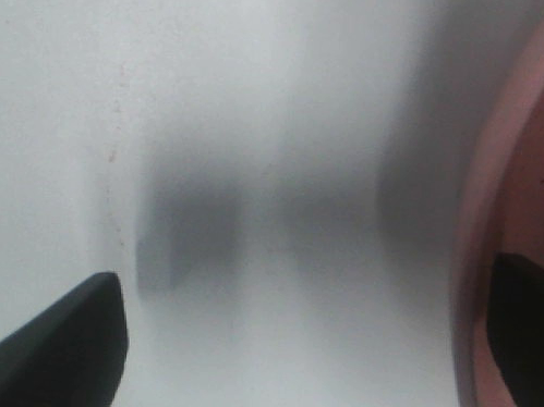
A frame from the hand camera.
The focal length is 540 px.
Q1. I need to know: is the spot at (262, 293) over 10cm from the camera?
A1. yes

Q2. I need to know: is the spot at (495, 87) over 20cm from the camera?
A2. no

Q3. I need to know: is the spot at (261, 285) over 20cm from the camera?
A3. no

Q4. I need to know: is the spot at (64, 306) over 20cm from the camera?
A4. no

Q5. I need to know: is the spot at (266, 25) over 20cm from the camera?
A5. no

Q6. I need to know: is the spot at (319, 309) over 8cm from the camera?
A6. yes

